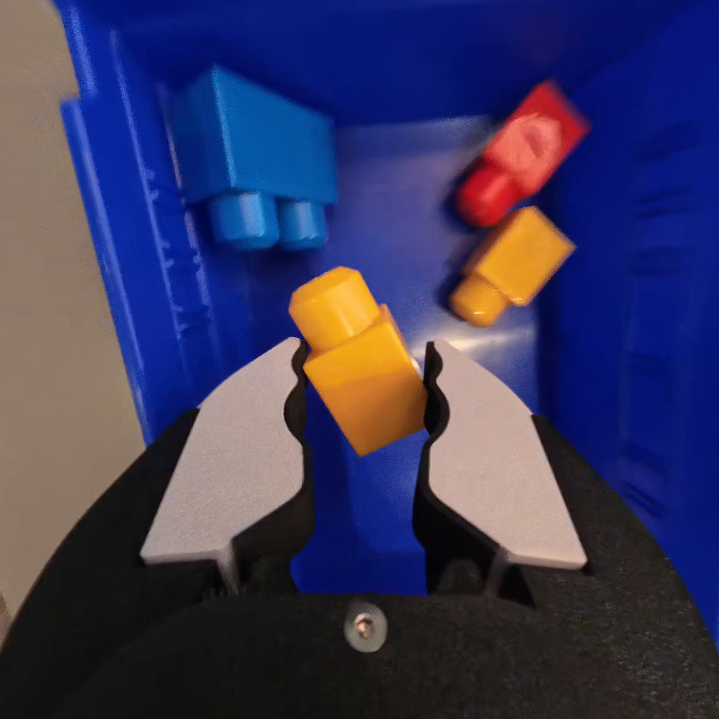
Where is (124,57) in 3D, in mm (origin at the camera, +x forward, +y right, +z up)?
(126, -77, 98)

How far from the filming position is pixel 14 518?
0.779 ft

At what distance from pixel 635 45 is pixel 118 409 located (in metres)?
0.312

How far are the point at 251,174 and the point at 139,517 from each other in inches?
4.92

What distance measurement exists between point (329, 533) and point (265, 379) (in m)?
0.179

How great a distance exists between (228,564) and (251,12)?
15.8 centimetres

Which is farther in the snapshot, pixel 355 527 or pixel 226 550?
pixel 355 527

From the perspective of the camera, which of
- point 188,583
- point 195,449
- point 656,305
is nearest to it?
point 188,583

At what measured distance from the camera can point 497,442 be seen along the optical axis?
8.3cm

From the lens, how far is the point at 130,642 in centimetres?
5.1

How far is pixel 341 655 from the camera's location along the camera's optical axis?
0.151ft

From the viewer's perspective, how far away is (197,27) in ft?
0.414

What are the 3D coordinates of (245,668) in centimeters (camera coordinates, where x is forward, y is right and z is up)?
(4.5, -1.4, -3.8)

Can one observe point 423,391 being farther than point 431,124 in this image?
No

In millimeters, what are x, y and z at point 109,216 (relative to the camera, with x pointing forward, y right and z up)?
(114, -74, 42)

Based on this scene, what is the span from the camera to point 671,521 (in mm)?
165

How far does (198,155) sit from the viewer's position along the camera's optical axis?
145 mm

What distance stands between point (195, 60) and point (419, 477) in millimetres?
165

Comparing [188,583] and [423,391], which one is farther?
[423,391]

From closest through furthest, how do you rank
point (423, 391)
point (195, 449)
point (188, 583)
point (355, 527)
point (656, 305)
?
1. point (188, 583)
2. point (195, 449)
3. point (423, 391)
4. point (656, 305)
5. point (355, 527)

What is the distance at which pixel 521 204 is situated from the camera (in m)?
0.209

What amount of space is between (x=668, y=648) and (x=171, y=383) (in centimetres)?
14.4

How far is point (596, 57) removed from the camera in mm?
161
